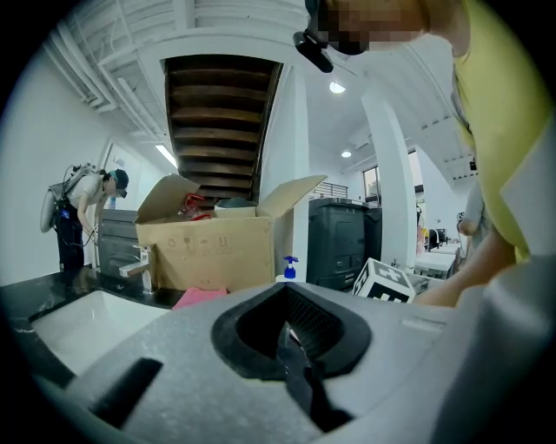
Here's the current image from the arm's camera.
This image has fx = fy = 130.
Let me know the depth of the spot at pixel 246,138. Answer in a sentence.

The camera is separated from the spot at pixel 246,138 by 1.544 meters.

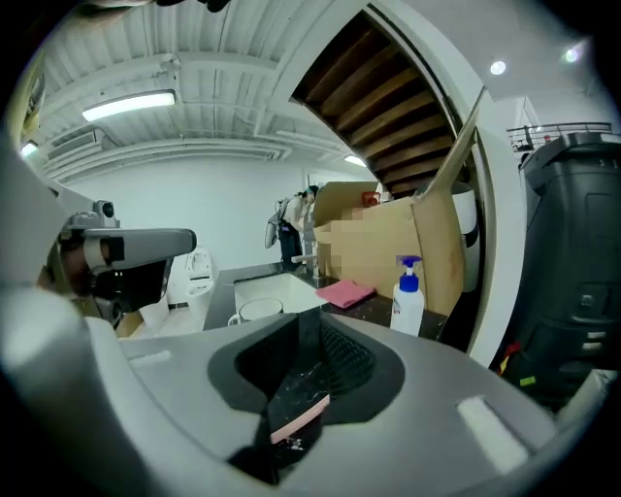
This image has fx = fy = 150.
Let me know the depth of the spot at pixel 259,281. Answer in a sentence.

The camera is separated from the spot at pixel 259,281 by 0.720 meters.

